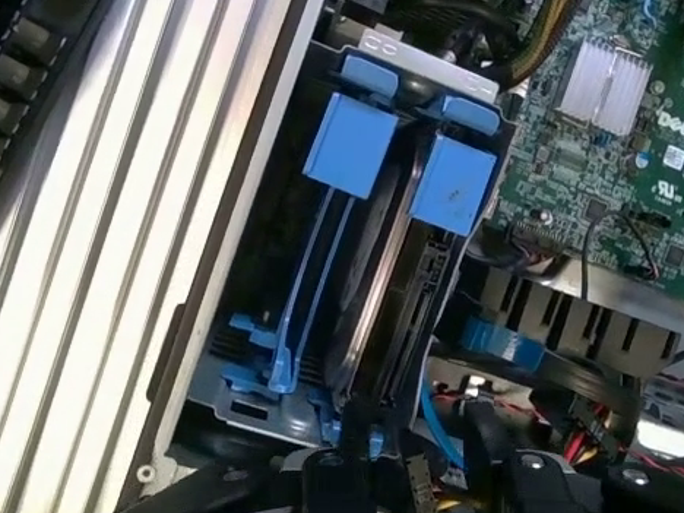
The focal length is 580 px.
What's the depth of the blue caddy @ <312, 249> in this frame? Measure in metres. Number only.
0.205
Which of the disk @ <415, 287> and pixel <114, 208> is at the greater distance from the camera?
pixel <114, 208>
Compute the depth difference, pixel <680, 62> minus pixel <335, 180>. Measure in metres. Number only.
0.147
